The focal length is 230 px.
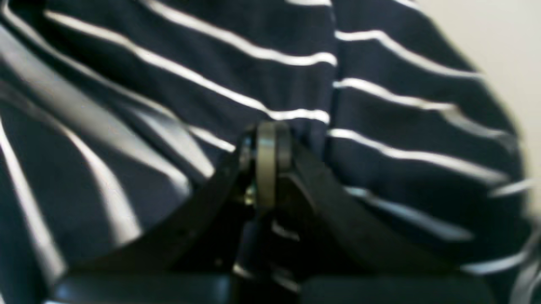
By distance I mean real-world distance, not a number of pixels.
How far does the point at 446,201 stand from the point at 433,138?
1.22 inches

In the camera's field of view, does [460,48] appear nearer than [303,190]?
No

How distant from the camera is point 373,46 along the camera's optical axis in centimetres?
12.3

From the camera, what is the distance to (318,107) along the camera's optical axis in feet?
0.373

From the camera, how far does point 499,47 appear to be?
12.0 centimetres

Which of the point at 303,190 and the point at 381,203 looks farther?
the point at 381,203

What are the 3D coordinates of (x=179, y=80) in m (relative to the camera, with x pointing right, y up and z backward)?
(-0.049, 0.038, -0.123)

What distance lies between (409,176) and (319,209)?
0.068 metres

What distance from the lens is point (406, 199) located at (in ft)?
0.366

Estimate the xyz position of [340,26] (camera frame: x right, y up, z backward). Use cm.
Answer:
(3.7, 6.6, -12.2)

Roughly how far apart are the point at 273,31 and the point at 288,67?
0.021 m

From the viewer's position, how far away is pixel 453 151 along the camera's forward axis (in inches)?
4.53

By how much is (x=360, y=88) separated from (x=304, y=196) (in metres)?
0.071

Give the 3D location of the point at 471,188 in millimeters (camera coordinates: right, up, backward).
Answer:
(98, -18, -112)

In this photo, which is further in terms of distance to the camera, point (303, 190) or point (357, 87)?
point (357, 87)

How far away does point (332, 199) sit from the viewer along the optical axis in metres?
0.070

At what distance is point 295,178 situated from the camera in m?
0.082

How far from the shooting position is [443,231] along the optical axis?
0.111 metres

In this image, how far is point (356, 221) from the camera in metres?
0.062

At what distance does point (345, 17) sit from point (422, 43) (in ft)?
0.140

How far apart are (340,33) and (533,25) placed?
10.5 cm
